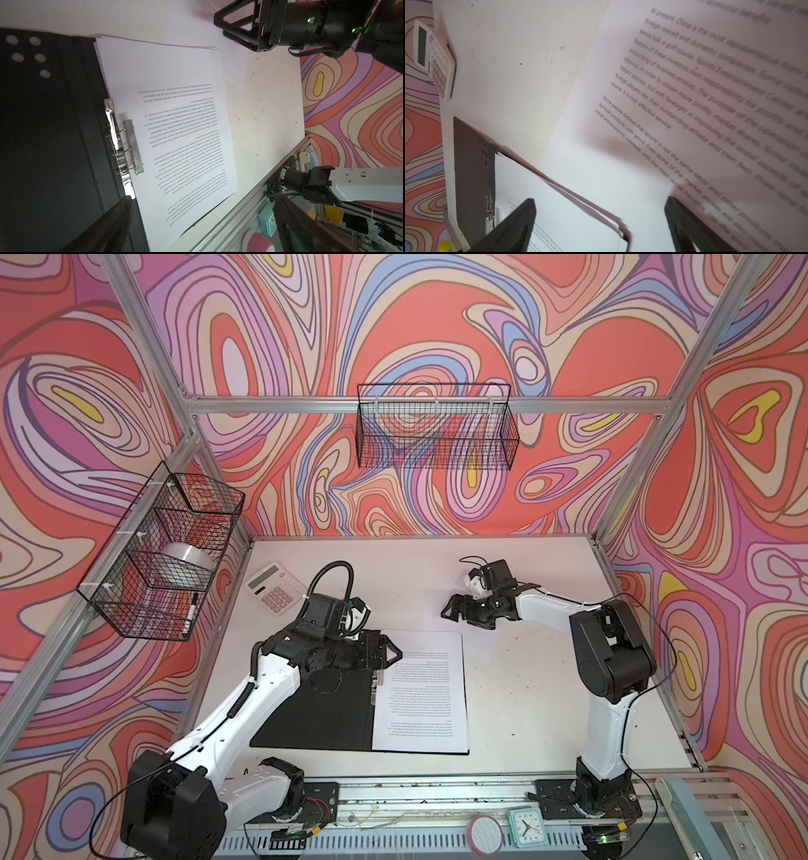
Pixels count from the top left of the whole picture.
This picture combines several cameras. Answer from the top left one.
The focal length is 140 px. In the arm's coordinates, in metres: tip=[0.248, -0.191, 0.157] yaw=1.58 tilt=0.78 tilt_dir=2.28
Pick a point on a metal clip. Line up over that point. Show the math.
Metal clip: pixel (134, 147)
Where the gripper would land: (141, 161)
Offset right in the image ≈ -0.015 m
Offset up in the image ≈ 0.022 m
Image right, in the arm's axes = (cos(yaw), sin(yaw)) = (cos(1.58), sin(1.58)) = (-0.009, 1.000)
Image up, in the arm's axes = (-sin(yaw), cos(yaw)) = (-1.000, -0.009)
Move = offset right × image right + offset up × image up = -0.015 × (-0.009, 1.000) + 0.022 × (-1.000, -0.009) = (-0.022, -0.015) m
New position = tip + move = (0.248, -0.191) + (-0.022, -0.015) = (0.226, -0.206) m
Length of the move = √((-0.022)² + (-0.015)²) = 0.027 m
Lined up before moving (within 0.02 m)? 0.027 ≥ 0.02, so no
